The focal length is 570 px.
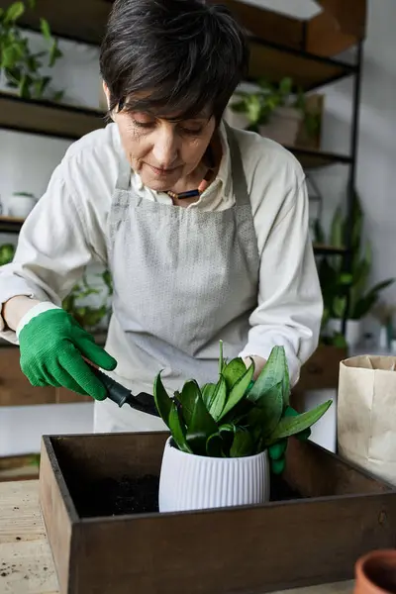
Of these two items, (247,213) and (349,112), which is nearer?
(247,213)

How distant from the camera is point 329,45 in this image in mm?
2506

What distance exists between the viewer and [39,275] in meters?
1.00

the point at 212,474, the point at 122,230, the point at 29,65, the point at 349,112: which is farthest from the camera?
the point at 349,112

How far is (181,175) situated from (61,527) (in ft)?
1.97

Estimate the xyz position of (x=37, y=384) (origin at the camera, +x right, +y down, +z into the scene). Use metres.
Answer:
(-0.24, 0.13, 0.86)

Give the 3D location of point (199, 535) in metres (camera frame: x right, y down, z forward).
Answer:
(0.00, 0.21, 0.51)

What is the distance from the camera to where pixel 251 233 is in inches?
42.6

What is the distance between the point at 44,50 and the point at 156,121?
1549mm

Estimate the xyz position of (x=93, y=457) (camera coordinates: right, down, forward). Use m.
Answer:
(-0.14, 0.21, 0.74)

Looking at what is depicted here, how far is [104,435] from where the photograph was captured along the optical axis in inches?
29.3

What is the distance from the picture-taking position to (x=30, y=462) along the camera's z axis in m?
2.12

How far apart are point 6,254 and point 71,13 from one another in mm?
902

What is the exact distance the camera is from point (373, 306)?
9.42 ft

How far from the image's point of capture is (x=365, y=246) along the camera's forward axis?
2818mm

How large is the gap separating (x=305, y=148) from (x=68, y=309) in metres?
1.20

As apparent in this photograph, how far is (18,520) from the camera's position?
0.68m

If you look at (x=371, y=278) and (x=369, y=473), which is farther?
(x=371, y=278)

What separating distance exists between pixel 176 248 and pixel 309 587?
0.66 metres

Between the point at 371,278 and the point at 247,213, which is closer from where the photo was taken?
the point at 247,213

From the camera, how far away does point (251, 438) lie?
63 cm

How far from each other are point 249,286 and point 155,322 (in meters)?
0.20

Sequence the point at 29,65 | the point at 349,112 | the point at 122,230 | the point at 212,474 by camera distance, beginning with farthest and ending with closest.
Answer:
1. the point at 349,112
2. the point at 29,65
3. the point at 122,230
4. the point at 212,474
